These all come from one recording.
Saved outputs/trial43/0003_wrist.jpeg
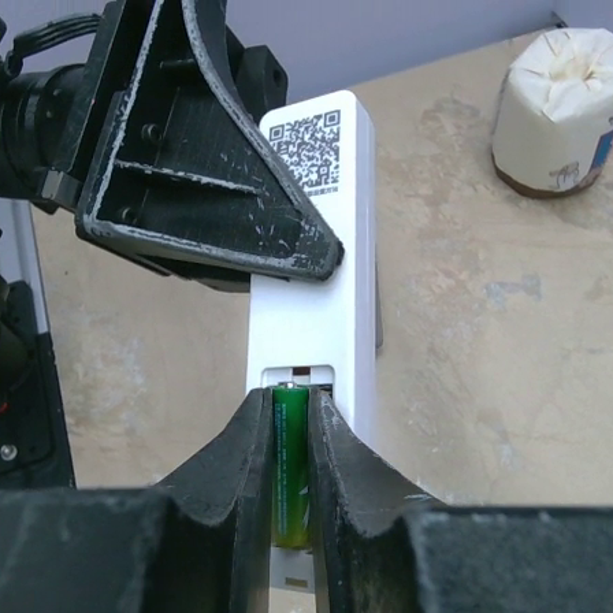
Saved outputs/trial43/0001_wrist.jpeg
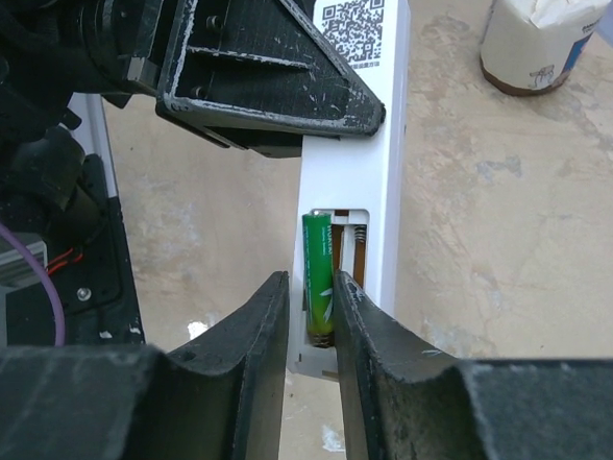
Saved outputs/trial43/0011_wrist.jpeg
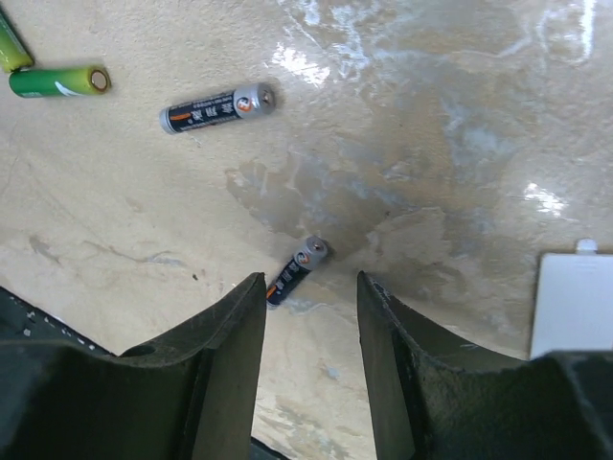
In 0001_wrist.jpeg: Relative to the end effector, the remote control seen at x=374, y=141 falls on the right.
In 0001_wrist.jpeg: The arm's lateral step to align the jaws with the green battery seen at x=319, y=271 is 0.3 centimeters right.
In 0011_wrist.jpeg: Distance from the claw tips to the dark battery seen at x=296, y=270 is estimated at 0.9 centimeters.
